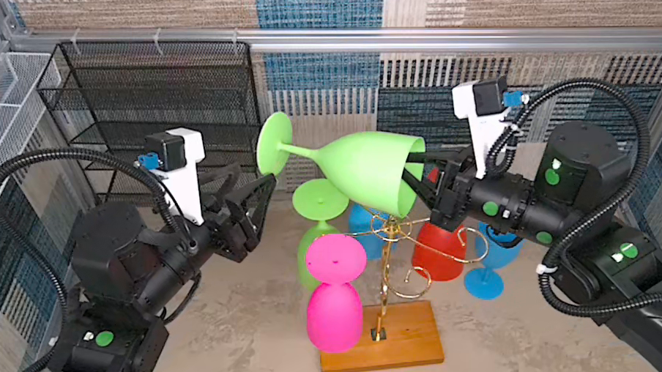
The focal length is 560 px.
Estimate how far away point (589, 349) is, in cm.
98.5
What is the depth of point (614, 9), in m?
0.947
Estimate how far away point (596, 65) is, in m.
1.039
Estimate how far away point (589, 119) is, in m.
1.136
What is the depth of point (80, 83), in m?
0.995
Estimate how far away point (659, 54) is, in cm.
101.9
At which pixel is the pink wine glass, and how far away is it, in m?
(336, 260), 0.685 m
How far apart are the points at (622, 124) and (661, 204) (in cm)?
18.4
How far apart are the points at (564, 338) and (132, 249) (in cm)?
79.7
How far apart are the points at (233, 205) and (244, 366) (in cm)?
48.8
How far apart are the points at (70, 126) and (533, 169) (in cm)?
97.8
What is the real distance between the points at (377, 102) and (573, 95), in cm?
38.6
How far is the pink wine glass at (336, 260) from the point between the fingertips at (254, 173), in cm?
14.5
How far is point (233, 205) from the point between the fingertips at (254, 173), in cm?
9.1
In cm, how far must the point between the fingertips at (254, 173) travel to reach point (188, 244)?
12.7
